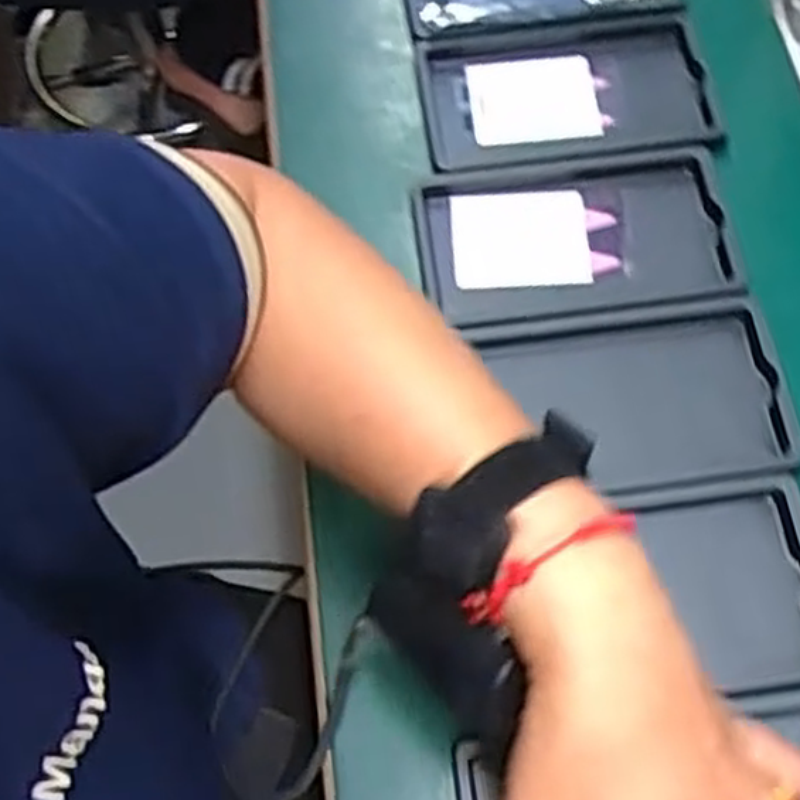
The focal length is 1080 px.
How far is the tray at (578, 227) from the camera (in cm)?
55.7
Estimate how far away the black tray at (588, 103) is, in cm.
60.0
